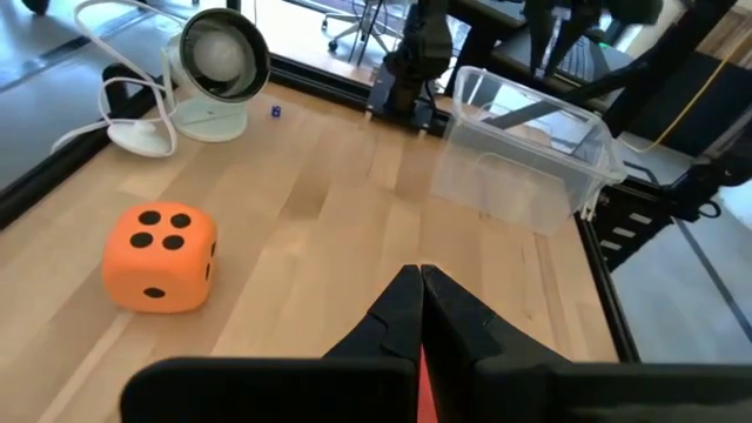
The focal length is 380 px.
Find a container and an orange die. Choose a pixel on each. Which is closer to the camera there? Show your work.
Container: at (529, 163), depth ~ 52.3 cm
Orange die: at (158, 262), depth ~ 31.8 cm
Compare the depths: 31.8 < 52.3
Answer: orange die
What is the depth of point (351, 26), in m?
3.20
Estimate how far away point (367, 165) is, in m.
0.61
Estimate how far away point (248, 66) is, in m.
0.50
